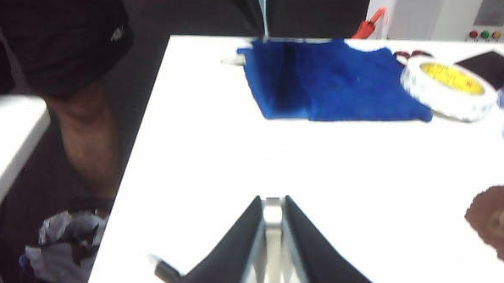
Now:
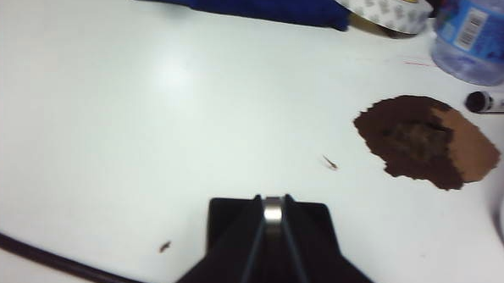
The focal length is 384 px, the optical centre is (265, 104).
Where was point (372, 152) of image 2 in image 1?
[485, 242]
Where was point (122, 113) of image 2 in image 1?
hidden
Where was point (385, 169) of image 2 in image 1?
[498, 256]
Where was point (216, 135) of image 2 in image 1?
[377, 242]
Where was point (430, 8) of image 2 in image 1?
[495, 96]
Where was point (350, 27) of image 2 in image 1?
[433, 118]
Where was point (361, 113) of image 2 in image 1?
[467, 209]
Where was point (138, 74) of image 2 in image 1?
[304, 193]
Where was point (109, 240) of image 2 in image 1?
out of view
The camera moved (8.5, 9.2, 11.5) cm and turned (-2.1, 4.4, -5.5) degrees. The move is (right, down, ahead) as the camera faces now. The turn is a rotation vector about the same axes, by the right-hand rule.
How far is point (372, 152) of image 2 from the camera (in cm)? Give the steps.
Same point in image 1: (485, 242)
Lens distortion: small
With the camera's turn undone = (485, 242) rotated by (2.1, -4.4, 5.5) degrees = (432, 239)
Parallax in y = 239 - 152 = 87 px
Pixels from centre = 239 - 104 = 135 px
Depth = (focal length * move down - pixels from centre * move ahead) / parallax = (384 * 9.2 - 135 * 11.5) / 87 = (3532.8 - 1552.5) / 87 = 1980.3 / 87 = 22.8 cm
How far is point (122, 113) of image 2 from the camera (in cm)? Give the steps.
Same point in image 1: hidden, so can't triangulate
Depth by eye: about 21.8 cm
